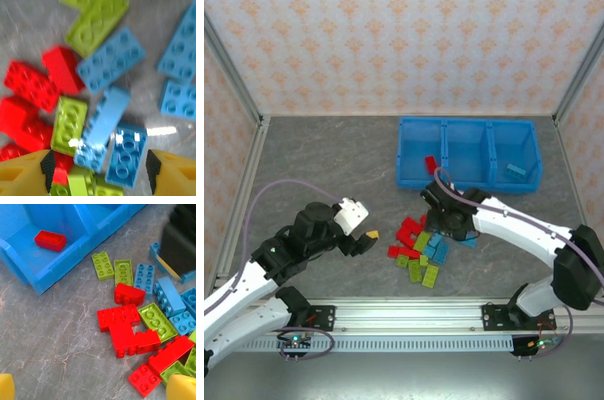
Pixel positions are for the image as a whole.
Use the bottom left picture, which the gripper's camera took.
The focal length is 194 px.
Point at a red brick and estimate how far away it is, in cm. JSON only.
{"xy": [50, 240], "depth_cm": 41.5}
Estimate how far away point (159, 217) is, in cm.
44.7
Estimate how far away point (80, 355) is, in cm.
30.1
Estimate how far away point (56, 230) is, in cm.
43.0
